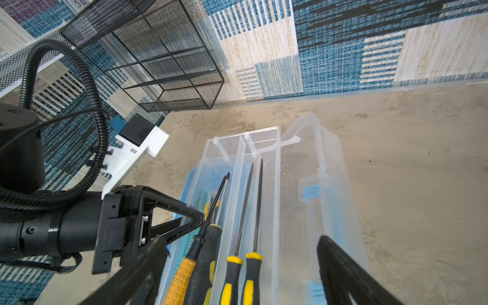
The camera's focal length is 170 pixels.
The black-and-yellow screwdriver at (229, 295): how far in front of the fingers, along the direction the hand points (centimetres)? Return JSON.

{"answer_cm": 2.6}

